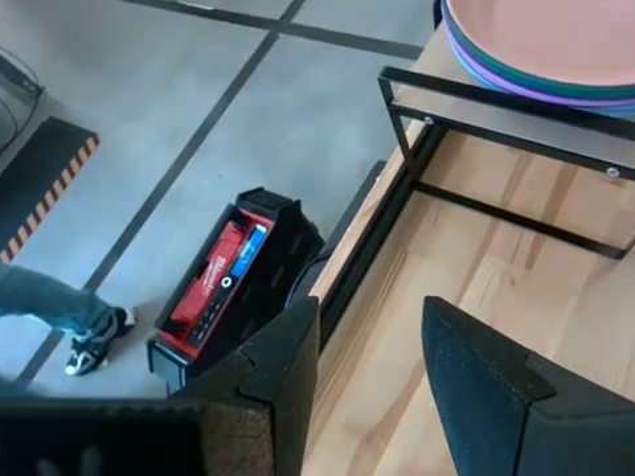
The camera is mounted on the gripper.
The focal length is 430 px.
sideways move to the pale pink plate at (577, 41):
Right: 14.0 cm
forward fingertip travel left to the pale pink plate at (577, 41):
19.8 cm
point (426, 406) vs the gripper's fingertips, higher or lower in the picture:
Lower
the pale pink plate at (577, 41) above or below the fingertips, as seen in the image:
Above
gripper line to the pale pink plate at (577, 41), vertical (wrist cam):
Up: 8.3 cm
